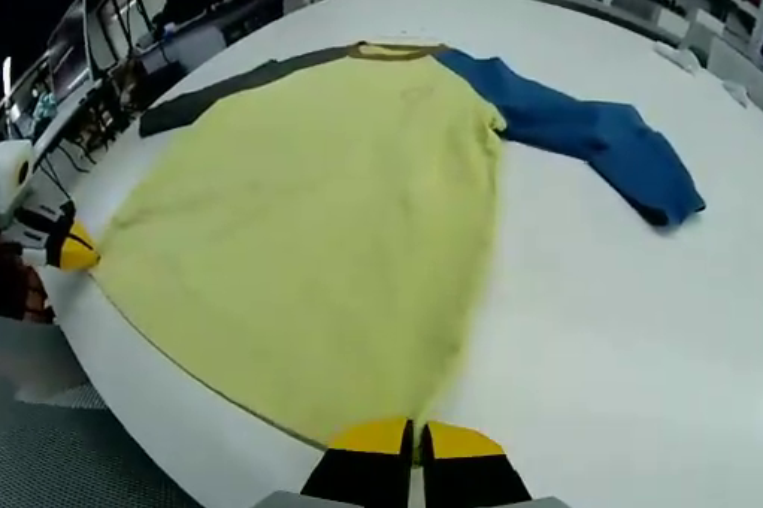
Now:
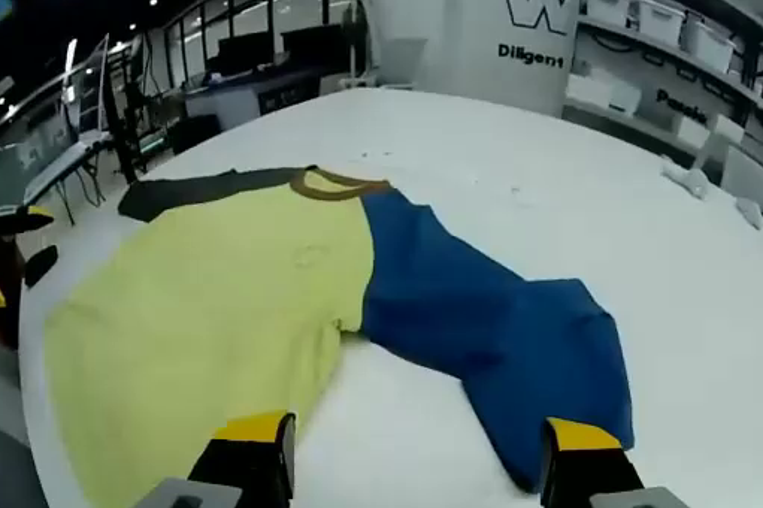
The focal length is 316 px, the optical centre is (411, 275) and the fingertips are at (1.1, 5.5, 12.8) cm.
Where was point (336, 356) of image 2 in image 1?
[500, 148]
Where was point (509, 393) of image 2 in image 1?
[621, 168]
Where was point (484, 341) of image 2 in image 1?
[591, 135]
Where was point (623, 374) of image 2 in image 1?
[683, 165]
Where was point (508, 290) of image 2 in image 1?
[591, 107]
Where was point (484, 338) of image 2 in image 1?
[590, 133]
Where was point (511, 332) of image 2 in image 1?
[606, 131]
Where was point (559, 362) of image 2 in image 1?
[641, 153]
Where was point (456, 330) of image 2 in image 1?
[569, 128]
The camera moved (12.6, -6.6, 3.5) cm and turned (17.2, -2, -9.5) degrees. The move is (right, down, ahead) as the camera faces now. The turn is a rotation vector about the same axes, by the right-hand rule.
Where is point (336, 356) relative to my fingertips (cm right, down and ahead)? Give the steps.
Same point in image 1: (500, 148)
Lens distortion: small
Corrected for the turn = (500, 148) rotated by (-17.2, 2, 9.5) degrees = (517, 264)
Disparity in x = 517 - 336 = 181 px
Pixels from centre = 517 - 411 = 106 px
Depth = (focal length * move right - pixels from centre * move ahead) / disparity = (316 * 12.6 - 106 * 3.5) / 181 = (3981.6 - 371) / 181 = 3610.6 / 181 = 19.9 cm
Right of the camera ≈ -4.9 cm
Down from the camera ≈ 5.3 cm
Offset = (right, down, depth) - fingertips = (-4.9, 5.3, 19.9) - (1.1, 5.5, 12.8) = (-6.0, -0.2, 7.1) cm
If I closed now, would that point be between the fingertips? no
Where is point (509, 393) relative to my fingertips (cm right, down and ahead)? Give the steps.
Same point in image 1: (621, 168)
Lens distortion: too large to triangulate
Depth ≈ 17.6 cm
Right of the camera ≈ 6.0 cm
Down from the camera ≈ 7.2 cm
Offset = (right, down, depth) - fingertips = (6.0, 7.2, 17.6) - (1.1, 5.5, 12.8) = (4.9, 1.7, 4.8) cm
If I closed now, would that point be between the fingertips? no
